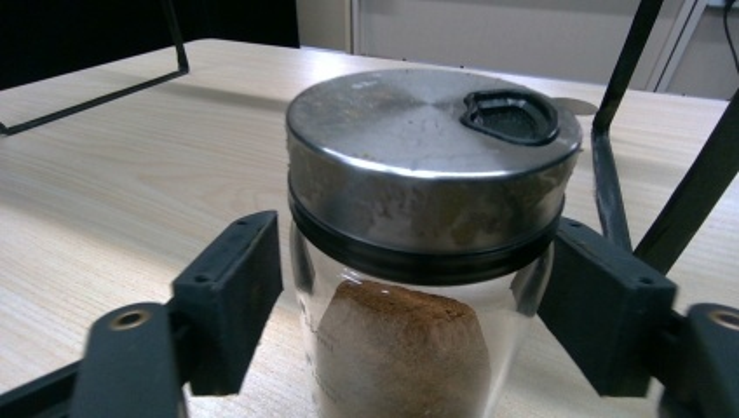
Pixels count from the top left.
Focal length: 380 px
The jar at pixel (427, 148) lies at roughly 2 in from the camera.
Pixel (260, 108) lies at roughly 14 in from the camera.
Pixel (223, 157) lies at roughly 11 in from the camera.
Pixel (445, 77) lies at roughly 3 in from the camera.
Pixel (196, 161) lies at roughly 11 in from the camera.
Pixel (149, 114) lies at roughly 14 in from the camera.
